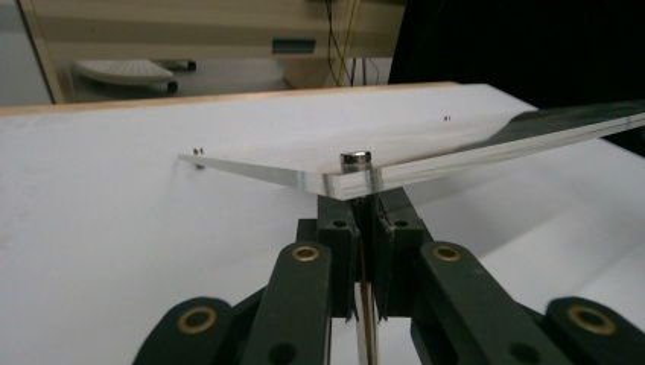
Q1. Is the spot at pixel (537, 233) further back in the scene than the spot at pixel (29, 196)?
A1. yes

Q2. Camera distance of the spot at pixel (358, 114) (cm)?
A2. 40.7 centimetres

Q3. In this picture, how far from the camera is the spot at pixel (114, 67) (cm)?
A3. 153.6 centimetres

Q4. How far back from the lens is the spot at pixel (423, 349) (cm)?
A4. 6.9 centimetres

Q5. does the spot at pixel (57, 247) exceed 30 centimetres in distance from the camera
A5. no

Q6. What's the range from the camera to the spot at pixel (454, 75) (cm)?
A6. 118.8 centimetres

